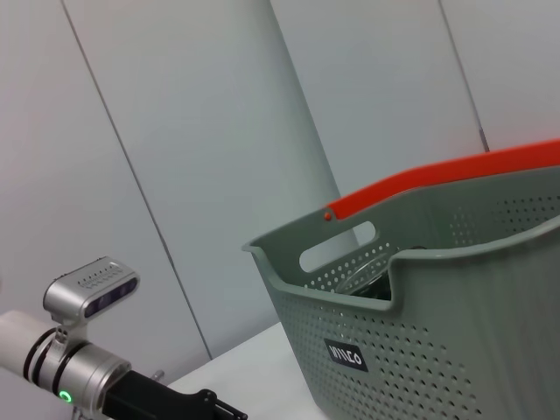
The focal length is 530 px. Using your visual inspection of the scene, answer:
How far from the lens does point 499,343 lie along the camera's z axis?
0.285 metres

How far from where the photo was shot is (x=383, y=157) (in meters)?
0.772

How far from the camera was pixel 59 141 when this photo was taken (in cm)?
79.6

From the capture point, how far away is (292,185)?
965mm

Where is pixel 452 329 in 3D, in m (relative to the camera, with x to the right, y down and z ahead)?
(0.095, 0.067, 0.303)

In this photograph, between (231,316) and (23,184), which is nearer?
(23,184)

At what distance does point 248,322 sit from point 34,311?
336 millimetres

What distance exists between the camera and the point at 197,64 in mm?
893

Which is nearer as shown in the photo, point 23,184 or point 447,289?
point 447,289

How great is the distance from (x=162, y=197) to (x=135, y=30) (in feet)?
0.882

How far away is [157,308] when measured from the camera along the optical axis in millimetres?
853

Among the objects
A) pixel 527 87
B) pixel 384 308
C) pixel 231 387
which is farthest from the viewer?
pixel 231 387

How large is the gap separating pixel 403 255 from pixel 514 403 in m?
0.099

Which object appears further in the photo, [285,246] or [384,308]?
[285,246]

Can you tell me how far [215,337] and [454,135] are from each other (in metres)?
0.512

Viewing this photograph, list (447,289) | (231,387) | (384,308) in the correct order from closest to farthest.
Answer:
(447,289)
(384,308)
(231,387)

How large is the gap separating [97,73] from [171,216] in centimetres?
24.9

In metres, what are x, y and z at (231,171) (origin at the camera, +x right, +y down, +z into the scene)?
(-0.093, -0.070, 0.915)

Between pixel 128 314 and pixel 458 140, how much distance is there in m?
0.552

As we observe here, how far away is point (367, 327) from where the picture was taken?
377mm

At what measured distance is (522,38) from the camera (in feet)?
1.618

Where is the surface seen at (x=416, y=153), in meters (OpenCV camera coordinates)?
(0.172, -0.076, 0.699)

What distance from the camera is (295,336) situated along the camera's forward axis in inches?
20.31
